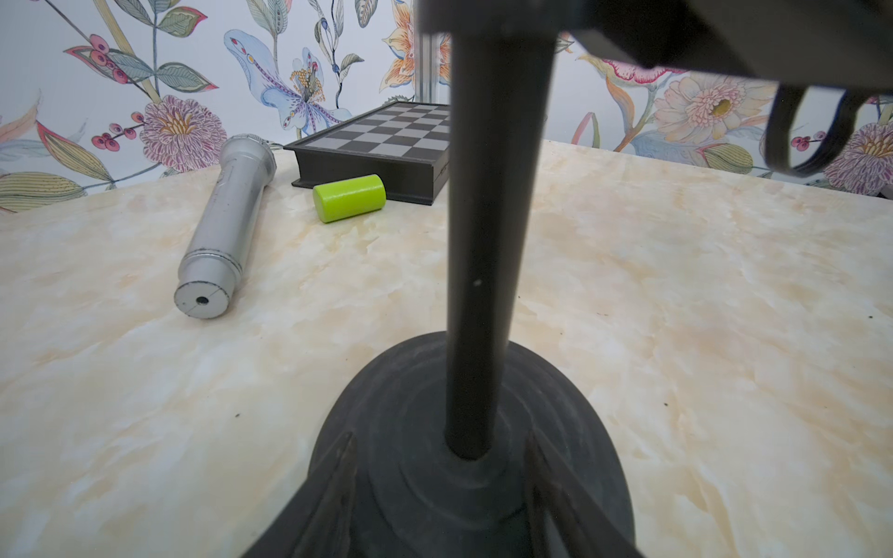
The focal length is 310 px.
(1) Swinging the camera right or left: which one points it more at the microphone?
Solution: left
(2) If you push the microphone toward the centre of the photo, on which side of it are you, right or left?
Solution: left
